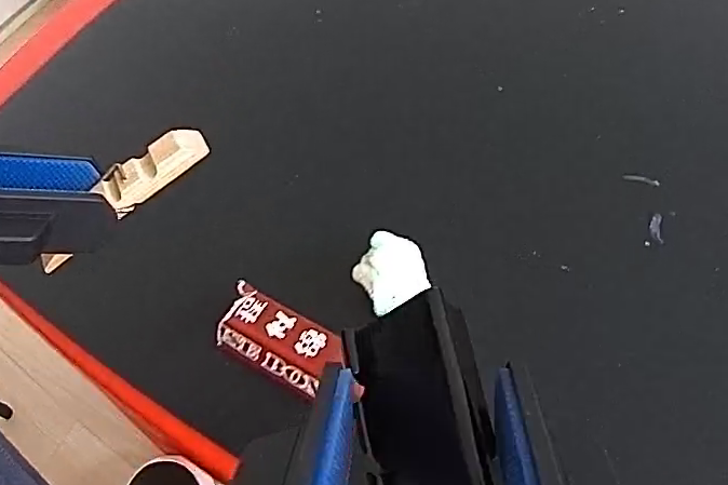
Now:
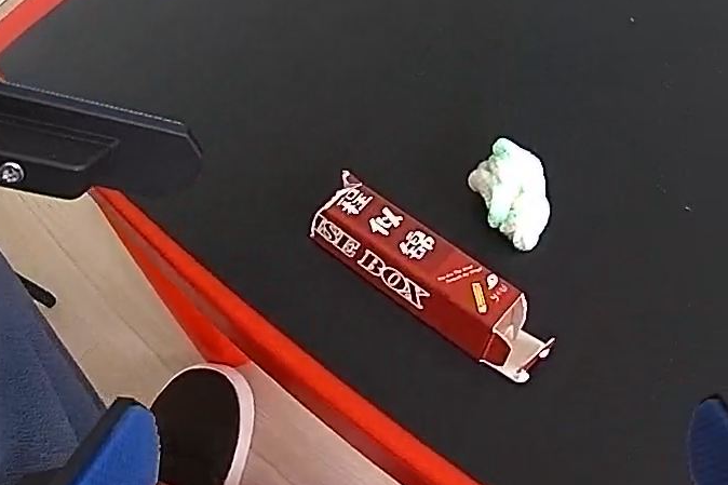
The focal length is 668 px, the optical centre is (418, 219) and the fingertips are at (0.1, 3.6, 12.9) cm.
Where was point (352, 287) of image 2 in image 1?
[260, 387]
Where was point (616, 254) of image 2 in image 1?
[498, 324]
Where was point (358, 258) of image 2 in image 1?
[261, 361]
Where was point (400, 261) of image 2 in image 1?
[297, 360]
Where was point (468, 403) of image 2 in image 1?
[371, 479]
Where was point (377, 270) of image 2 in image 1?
[279, 370]
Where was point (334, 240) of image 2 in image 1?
[238, 346]
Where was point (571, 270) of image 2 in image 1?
[458, 346]
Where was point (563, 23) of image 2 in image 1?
[433, 104]
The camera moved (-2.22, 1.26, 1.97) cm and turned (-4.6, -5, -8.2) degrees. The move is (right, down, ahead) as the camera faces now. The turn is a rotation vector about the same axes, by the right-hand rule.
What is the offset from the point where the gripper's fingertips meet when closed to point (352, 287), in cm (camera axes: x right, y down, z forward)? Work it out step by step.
Match in image 1: (260, 387)
Lens distortion: too large to triangulate
Depth ~ 22.6 cm
Right of the camera = (x - centre x) * depth / focal length = (352 - 418) * 22.6 / 668 = -2.2 cm
Down from the camera = (y - centre y) * depth / focal length = (287 - 219) * 22.6 / 668 = 2.3 cm
From the fingertips = (right, down, depth) - fingertips = (-2.2, 2.3, 22.6) - (0.1, 3.6, 12.9) = (-2.3, -1.3, 9.7) cm
Would closing now pinch that exact spot? no
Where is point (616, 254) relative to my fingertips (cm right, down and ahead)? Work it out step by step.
Match in image 1: (498, 324)
Lens distortion: too large to triangulate
Depth ~ 22.4 cm
Right of the camera ~ 6.8 cm
Down from the camera ~ 1.2 cm
From the fingertips = (right, down, depth) - fingertips = (6.8, 1.2, 22.4) - (0.1, 3.6, 12.9) = (6.7, -2.4, 9.5) cm
Would closing now pinch that exact spot? no
